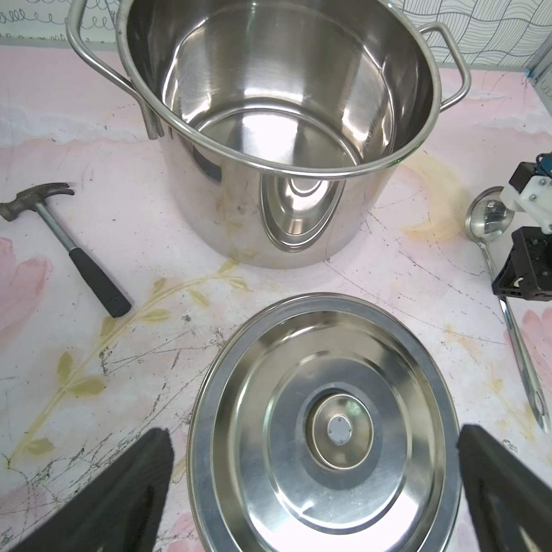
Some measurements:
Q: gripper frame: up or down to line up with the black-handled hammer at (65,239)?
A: down
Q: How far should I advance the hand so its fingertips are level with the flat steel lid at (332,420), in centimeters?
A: roughly 13.6cm
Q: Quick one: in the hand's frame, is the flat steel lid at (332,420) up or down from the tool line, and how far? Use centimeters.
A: 16.0cm down
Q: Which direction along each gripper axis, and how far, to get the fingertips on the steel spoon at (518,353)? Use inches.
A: 9.8in to the right, 6.6in down, 9.0in forward
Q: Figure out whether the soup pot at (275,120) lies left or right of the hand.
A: left
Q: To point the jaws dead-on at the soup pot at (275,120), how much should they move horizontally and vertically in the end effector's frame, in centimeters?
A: 5.4cm to the left, 6.6cm up
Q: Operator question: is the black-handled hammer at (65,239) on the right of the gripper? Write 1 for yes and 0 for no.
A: 0
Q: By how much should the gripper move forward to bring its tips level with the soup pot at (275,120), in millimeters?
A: roughly 421mm
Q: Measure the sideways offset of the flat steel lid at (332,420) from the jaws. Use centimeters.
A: 1.7cm to the right
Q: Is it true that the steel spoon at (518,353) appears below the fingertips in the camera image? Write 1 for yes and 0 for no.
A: 0
